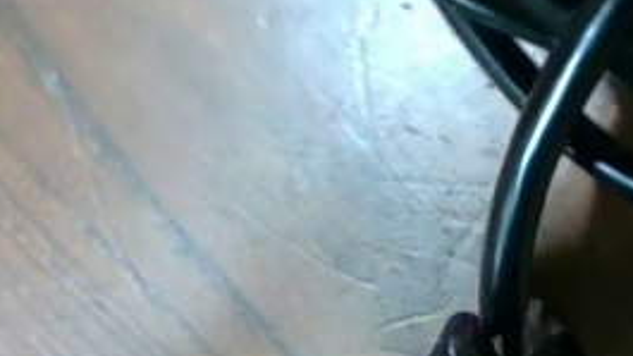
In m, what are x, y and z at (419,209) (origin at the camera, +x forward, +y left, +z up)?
(0.097, -0.013, -0.004)

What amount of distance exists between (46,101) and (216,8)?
3.9 cm

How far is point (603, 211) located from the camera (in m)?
0.082

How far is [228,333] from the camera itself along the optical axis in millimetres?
131

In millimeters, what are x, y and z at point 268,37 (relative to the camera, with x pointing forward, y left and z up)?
(96, 5, 17)

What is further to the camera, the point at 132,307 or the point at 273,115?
the point at 132,307

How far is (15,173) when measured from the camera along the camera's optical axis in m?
0.138

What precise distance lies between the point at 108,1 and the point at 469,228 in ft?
0.181

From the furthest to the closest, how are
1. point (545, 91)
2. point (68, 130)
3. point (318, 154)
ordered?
point (68, 130) > point (318, 154) > point (545, 91)

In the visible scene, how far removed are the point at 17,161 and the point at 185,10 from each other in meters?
0.050

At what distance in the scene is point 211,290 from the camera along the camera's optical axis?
12.7cm

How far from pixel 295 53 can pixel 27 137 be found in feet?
0.181

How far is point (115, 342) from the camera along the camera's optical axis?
5.87 inches

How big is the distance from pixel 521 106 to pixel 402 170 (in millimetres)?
20

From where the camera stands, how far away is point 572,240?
0.086 metres

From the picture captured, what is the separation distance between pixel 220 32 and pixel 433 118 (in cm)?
2.9

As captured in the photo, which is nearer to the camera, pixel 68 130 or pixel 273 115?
pixel 273 115

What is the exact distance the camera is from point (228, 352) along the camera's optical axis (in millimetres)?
133

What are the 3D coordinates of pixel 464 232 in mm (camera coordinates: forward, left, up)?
(95, -18, -7)

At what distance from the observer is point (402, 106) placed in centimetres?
9.0

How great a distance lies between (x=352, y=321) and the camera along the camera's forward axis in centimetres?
11.4

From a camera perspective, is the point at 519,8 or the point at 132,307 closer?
the point at 519,8

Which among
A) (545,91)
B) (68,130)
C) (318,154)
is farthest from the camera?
(68,130)
